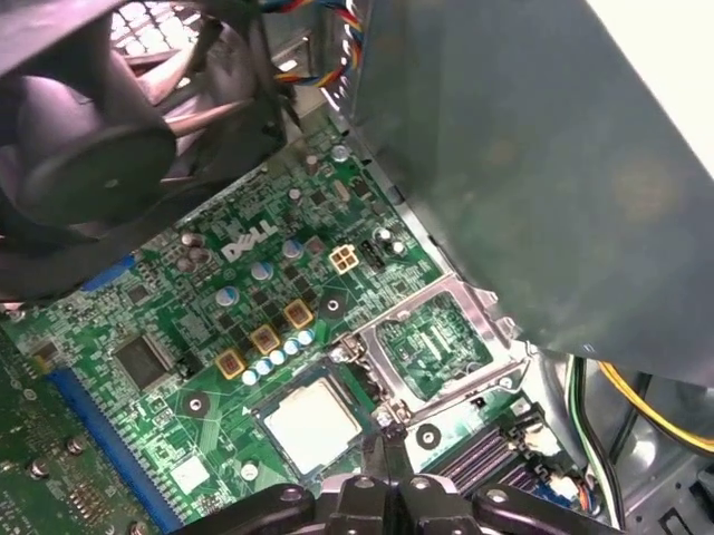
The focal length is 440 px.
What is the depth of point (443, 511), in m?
0.090
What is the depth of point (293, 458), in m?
0.193
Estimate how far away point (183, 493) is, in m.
0.193
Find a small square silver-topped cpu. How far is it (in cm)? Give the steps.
Location: (312, 426)
Edges: (290, 395), (336, 458)
Apparent span = √((336 - 290)² + (458 - 395)²) = 78 px
Physical span ≈ 3.5 cm
Depth = focal length × physical span / apparent span = 440 × 3.5 / 78 = 19.7 cm
